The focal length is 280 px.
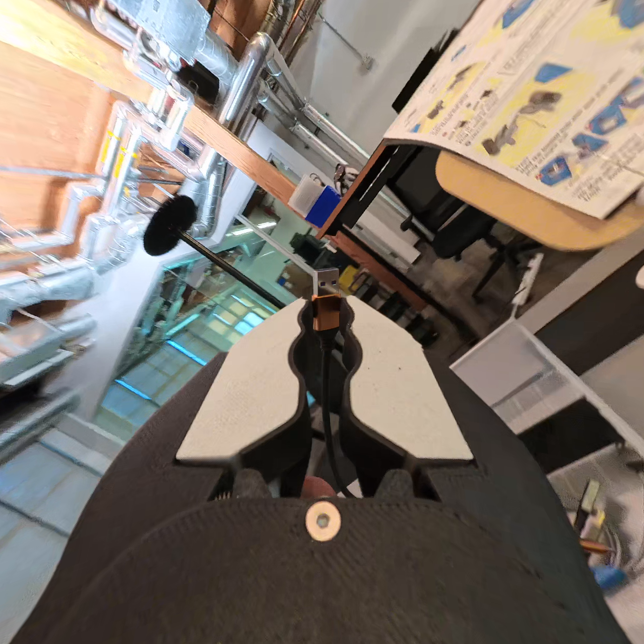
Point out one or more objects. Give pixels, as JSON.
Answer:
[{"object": "USB cable plug", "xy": [326, 298]}]

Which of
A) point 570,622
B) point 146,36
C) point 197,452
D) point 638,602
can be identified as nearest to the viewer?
point 570,622

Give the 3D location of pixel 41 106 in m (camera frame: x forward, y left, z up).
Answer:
(2.193, 2.117, 1.630)

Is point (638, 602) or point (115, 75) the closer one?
point (638, 602)

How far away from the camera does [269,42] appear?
2.38m

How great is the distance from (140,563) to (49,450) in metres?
5.62

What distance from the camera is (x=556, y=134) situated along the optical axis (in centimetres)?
30.4

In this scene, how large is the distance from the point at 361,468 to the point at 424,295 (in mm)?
1999

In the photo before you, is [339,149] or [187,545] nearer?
[187,545]

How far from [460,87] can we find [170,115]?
8.353 ft

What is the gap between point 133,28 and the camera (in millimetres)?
1756

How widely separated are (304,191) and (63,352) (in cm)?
344.6

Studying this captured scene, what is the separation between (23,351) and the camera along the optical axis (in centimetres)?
261.6

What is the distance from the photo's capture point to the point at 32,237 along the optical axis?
7.698ft

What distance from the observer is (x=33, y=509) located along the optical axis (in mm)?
3409

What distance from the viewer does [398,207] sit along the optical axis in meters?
4.04

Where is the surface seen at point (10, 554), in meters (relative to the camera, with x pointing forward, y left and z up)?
(3.056, 3.340, -2.511)

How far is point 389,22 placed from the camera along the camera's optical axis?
3422 millimetres
